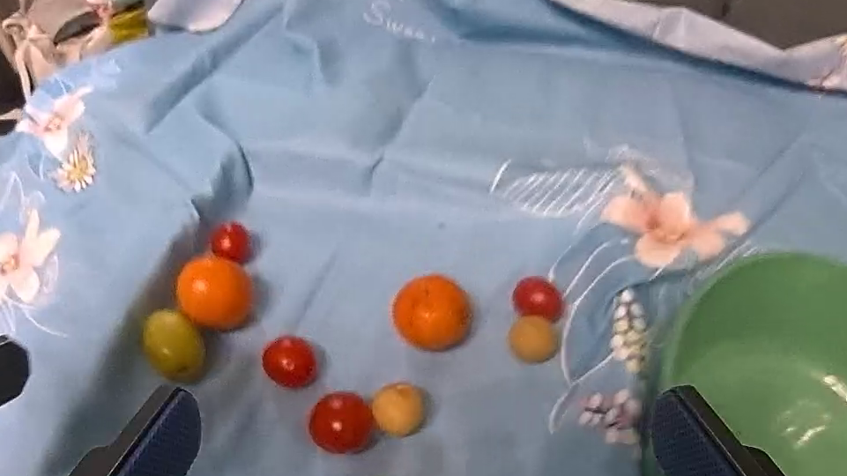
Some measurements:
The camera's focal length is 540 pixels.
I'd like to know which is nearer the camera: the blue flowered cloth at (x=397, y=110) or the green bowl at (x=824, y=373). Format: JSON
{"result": "green bowl"}
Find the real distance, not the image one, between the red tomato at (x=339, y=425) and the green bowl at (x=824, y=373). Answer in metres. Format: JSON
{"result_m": 0.277}
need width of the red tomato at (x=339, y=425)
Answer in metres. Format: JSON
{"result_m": 0.031}
